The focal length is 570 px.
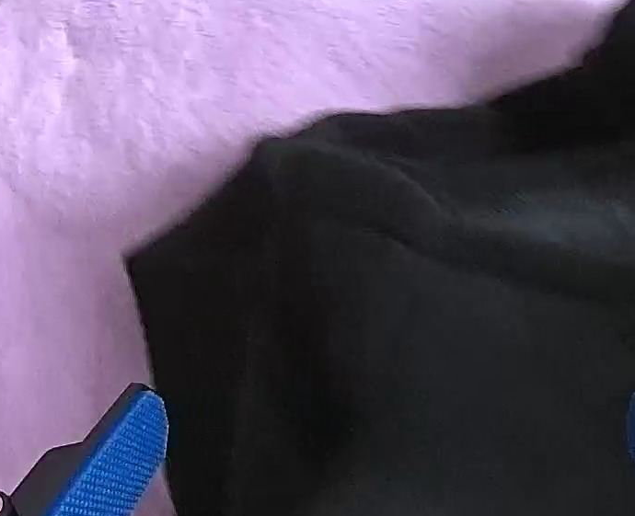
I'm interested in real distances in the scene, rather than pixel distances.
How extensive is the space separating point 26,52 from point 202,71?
0.355 ft

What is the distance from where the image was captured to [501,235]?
16.1 cm

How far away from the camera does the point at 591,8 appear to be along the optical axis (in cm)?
26.7

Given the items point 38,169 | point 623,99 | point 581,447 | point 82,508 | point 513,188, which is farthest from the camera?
point 38,169

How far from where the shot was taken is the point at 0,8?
0.921 ft

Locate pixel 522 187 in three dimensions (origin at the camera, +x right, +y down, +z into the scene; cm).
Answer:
(6.4, -2.2, 16.9)

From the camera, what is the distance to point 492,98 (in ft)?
0.790

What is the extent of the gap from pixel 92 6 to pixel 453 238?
241mm

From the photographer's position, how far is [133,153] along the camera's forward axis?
246 millimetres

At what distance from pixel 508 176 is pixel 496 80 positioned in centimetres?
10.0

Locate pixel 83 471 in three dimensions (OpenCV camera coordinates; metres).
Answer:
(-0.040, 0.035, 0.084)

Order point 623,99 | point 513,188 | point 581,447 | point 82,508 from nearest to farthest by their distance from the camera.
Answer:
point 82,508
point 581,447
point 513,188
point 623,99

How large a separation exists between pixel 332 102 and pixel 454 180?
0.098 metres

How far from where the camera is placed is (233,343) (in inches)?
7.29

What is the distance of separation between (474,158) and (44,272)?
0.188 m

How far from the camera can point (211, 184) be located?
0.238 m

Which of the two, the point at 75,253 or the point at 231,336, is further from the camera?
the point at 75,253

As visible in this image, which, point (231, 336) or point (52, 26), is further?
point (52, 26)

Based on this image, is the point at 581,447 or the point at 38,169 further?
the point at 38,169

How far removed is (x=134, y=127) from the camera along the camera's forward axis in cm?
25.0

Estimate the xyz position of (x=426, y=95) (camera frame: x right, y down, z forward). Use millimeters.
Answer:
(49, -75, 250)

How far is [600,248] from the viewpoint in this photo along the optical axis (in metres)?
0.159

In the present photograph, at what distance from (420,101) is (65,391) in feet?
0.648
